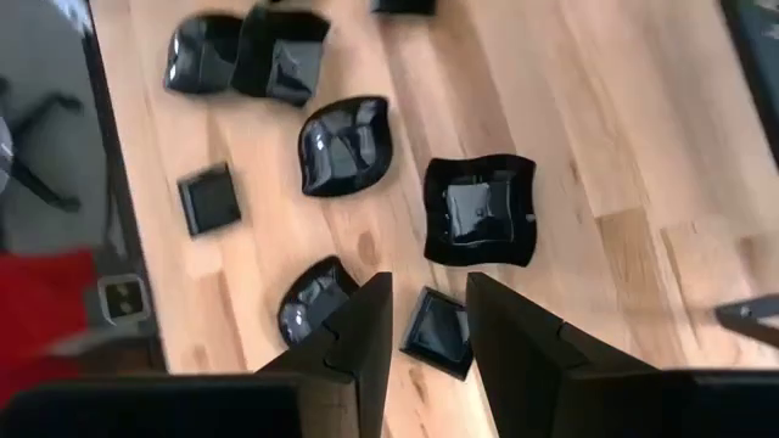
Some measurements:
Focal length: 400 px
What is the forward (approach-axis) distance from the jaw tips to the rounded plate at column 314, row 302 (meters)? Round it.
Something like 0.21 m.

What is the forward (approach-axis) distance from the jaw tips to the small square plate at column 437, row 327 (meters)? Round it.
Something like 0.20 m.

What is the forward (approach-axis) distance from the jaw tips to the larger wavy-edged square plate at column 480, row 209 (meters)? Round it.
Something like 0.22 m.

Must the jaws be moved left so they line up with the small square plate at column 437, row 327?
no

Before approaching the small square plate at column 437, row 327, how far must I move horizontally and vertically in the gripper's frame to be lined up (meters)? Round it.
In the end effector's frame, pointing the fingers straight at the small square plate at column 437, row 327 calls for a shift of 0.03 m right and 0.16 m down.

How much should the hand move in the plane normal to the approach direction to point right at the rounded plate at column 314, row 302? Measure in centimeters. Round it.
To line the gripper up with the rounded plate at column 314, row 302 in its own frame, it should move 9 cm left and 14 cm down.

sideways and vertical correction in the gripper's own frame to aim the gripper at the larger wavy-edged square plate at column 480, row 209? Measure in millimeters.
To line the gripper up with the larger wavy-edged square plate at column 480, row 209 in its own frame, it should move 58 mm right and 54 mm down.

